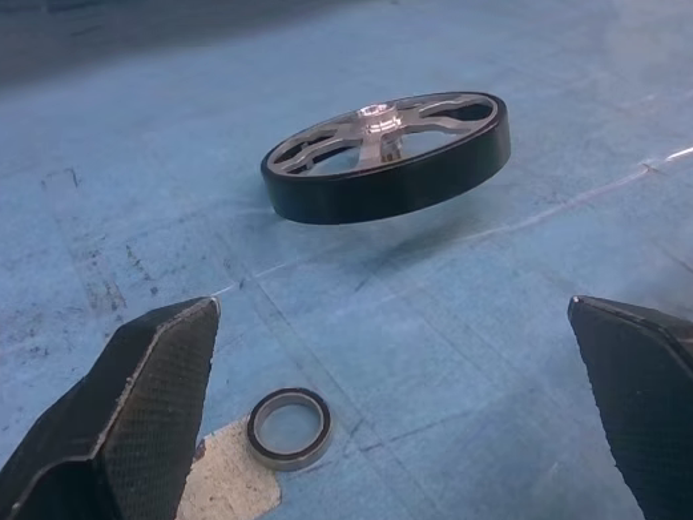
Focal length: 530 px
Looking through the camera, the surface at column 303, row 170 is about 7.4in away.
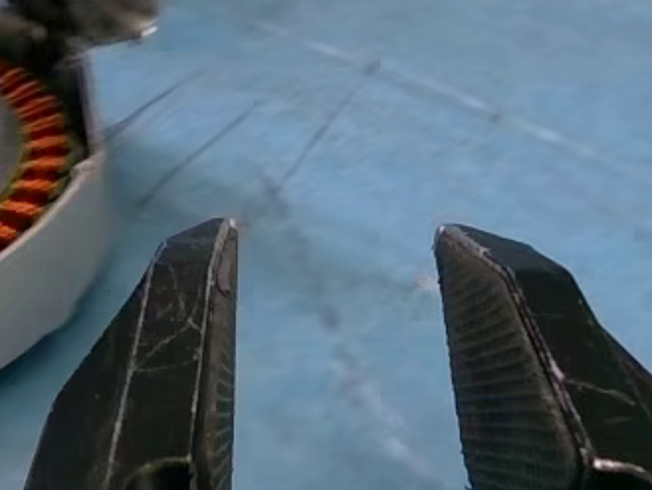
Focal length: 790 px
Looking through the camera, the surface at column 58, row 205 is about 5.0in away.
